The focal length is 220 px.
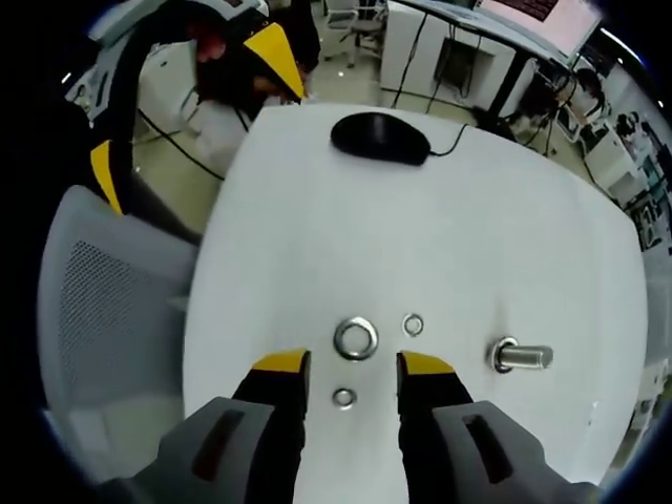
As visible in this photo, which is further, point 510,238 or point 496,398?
point 510,238

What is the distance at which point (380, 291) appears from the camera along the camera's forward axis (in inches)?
7.00

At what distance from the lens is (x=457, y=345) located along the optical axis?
0.16m

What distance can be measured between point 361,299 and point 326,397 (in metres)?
0.09

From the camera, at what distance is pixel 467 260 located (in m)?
0.19

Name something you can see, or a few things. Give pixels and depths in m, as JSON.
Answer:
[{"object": "tabletop", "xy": [442, 209], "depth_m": 0.202}, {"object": "large upright bolt", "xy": [520, 358], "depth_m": 0.116}, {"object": "large washer", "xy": [356, 338], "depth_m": 0.166}, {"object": "small washer", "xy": [344, 396], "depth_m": 0.151}]

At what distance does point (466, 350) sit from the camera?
160 mm

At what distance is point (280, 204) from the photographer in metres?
0.20

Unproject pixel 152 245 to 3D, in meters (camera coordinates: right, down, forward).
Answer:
(-0.181, -0.011, 0.154)

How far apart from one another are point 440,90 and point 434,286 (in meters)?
1.94

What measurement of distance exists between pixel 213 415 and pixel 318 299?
132 millimetres

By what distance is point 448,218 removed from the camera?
19.9cm

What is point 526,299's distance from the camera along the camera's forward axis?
17.2 centimetres

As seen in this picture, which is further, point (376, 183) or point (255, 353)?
point (376, 183)

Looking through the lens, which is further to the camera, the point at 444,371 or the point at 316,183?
the point at 316,183

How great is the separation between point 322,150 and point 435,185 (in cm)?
12.6

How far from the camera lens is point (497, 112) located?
0.42m

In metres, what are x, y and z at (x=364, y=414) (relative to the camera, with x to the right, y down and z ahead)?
(0.017, 0.126, 0.146)
